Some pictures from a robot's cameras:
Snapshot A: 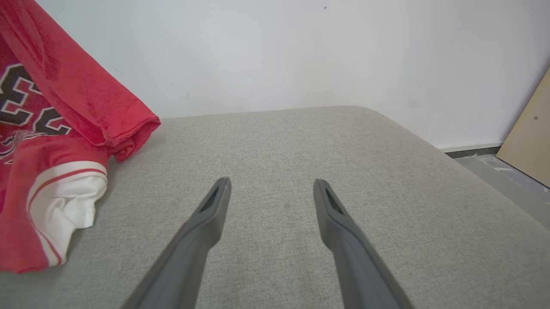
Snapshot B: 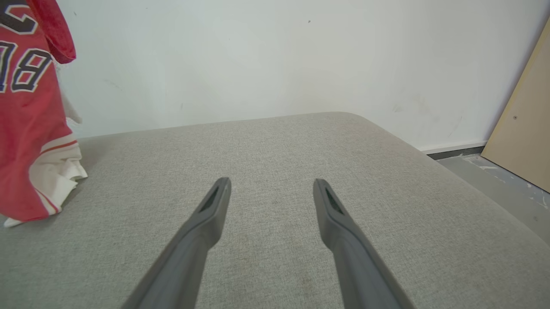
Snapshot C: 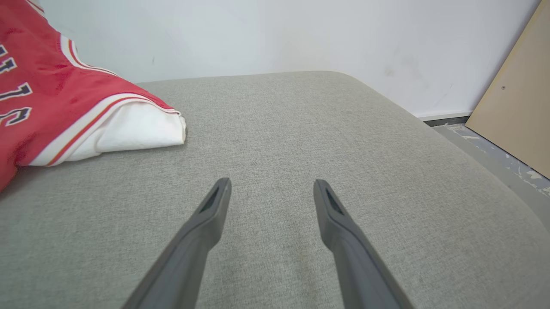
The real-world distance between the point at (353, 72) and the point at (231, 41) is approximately 39.6 cm.
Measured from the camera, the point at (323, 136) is 25.0 cm away.
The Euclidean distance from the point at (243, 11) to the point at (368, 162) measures 48.5 cm.
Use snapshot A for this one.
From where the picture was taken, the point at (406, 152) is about 30.6 cm away.
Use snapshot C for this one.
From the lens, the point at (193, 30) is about 50.3 cm away.
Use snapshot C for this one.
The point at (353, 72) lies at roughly 68.4 cm from the camera.
